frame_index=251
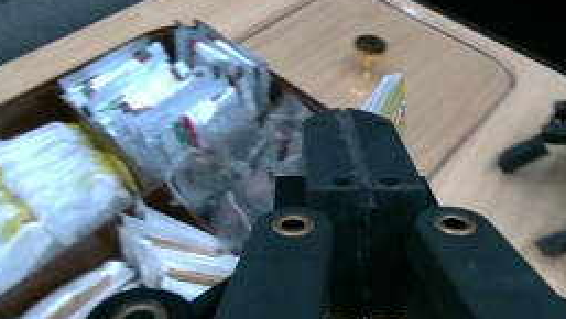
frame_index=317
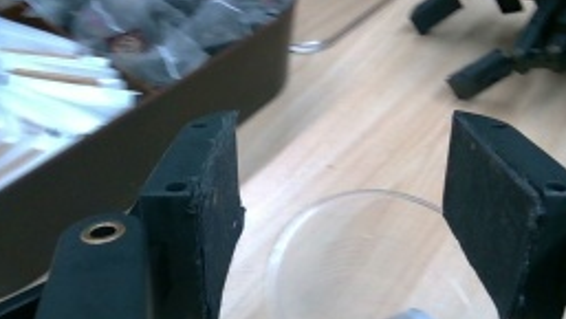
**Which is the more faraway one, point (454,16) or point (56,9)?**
I'd go with point (454,16).

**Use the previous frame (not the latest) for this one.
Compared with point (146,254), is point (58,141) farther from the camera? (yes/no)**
yes

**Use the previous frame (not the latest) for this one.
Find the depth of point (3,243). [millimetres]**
Estimated at 303 mm.

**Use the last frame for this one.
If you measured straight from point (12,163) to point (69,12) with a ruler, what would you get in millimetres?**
Approximately 104 mm.

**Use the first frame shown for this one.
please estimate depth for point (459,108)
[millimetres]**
Around 454 mm.

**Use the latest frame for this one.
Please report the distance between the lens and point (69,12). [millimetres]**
Approximately 267 mm.

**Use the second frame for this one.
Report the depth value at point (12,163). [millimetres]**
Roughly 203 mm from the viewpoint.

